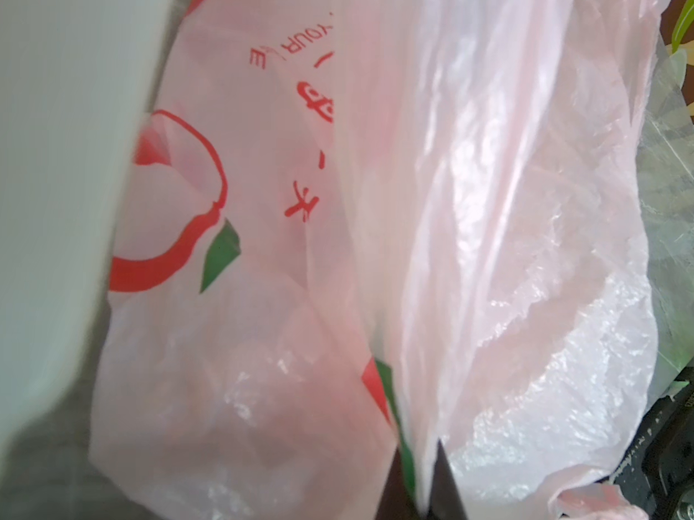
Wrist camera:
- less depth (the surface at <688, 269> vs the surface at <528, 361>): the surface at <528, 361>
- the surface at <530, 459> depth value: 12.1 centimeters
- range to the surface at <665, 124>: 35.9 centimeters
